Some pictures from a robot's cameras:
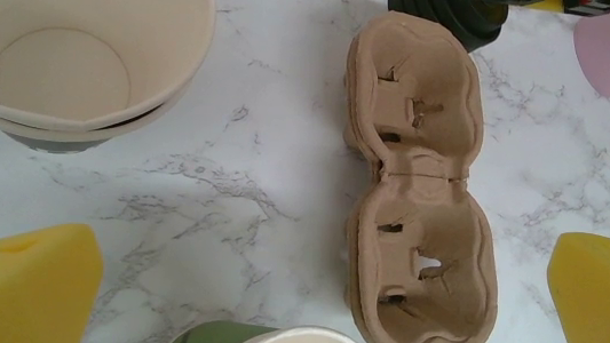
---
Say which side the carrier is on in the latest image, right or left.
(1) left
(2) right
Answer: 2
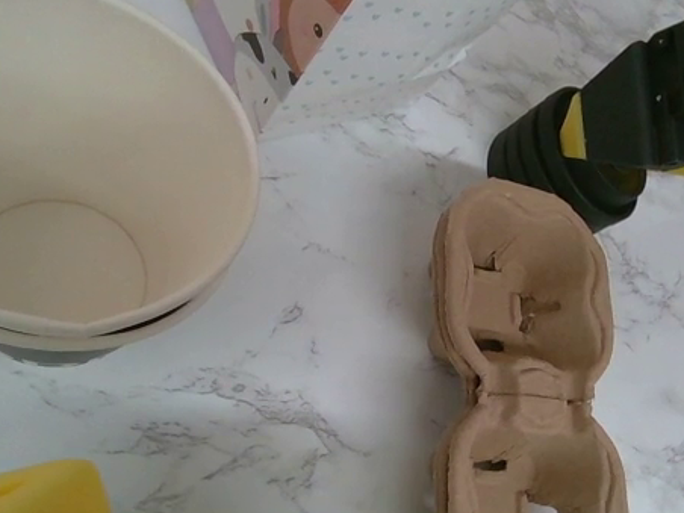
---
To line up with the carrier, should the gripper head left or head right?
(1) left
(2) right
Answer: 2
